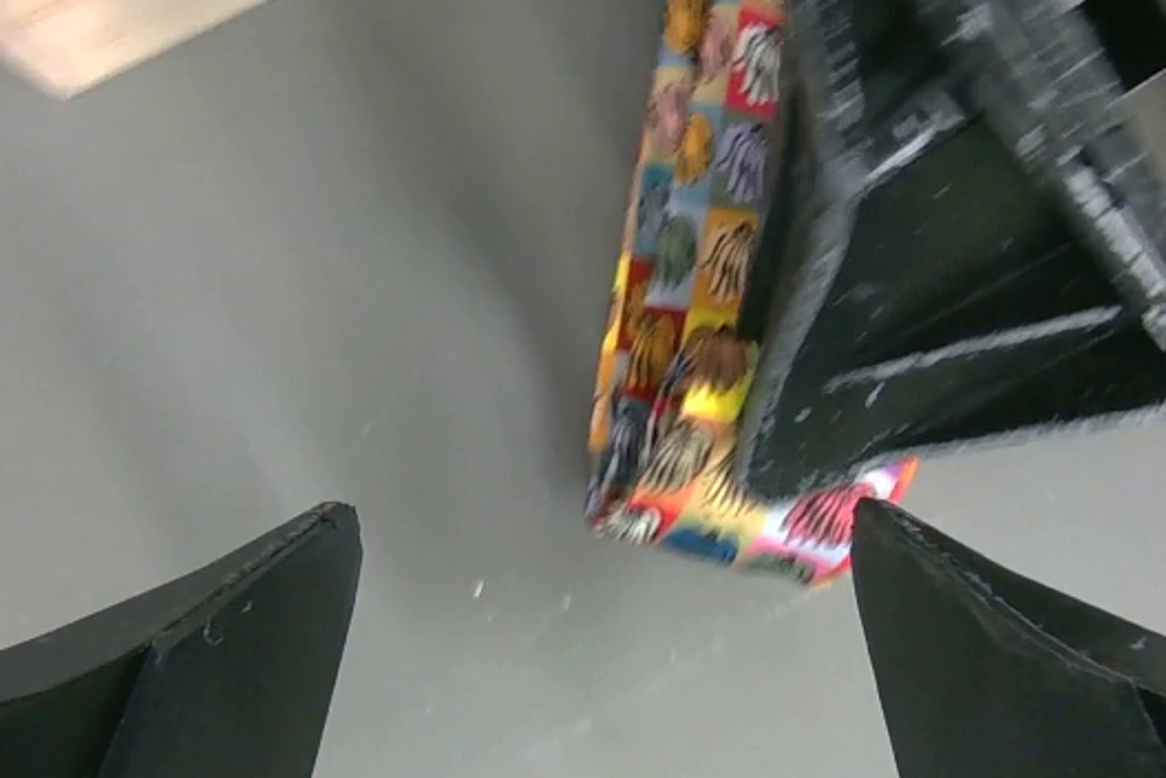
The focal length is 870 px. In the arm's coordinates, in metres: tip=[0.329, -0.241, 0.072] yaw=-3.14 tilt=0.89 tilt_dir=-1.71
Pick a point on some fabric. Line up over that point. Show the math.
Fabric: at (676, 361)
Where the gripper would land: (564, 496)
Error right in the image ~ 0.018 m
Error up in the image ~ 0.030 m
Image right, in the arm's axes = (cos(yaw), sin(yaw)) = (cos(-3.14), sin(-3.14)) = (-1.000, -0.002)
Image up, in the arm's axes = (-sin(yaw), cos(yaw)) = (0.002, -1.000)
Move = error right * image right + error up * image up = 0.018 * (-1.000, -0.002) + 0.030 * (0.002, -1.000) = (-0.018, -0.030) m
Goal = tip + move = (0.329, -0.241) + (-0.018, -0.030) = (0.311, -0.271) m
Length of the move = sqrt((-0.018)**2 + (-0.030)**2) = 0.035 m
Lined up before moving (within 0.02 m)? 0.035 >= 0.02, so no
